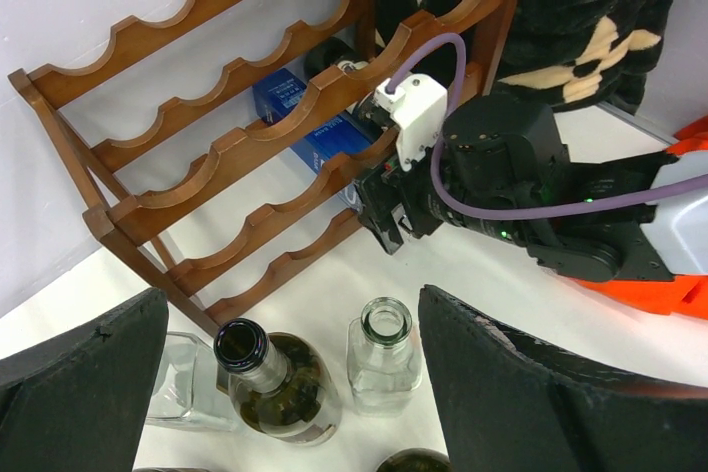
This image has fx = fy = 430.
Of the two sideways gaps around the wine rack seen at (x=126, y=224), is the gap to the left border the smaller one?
yes
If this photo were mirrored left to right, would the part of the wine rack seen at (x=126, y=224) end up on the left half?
no
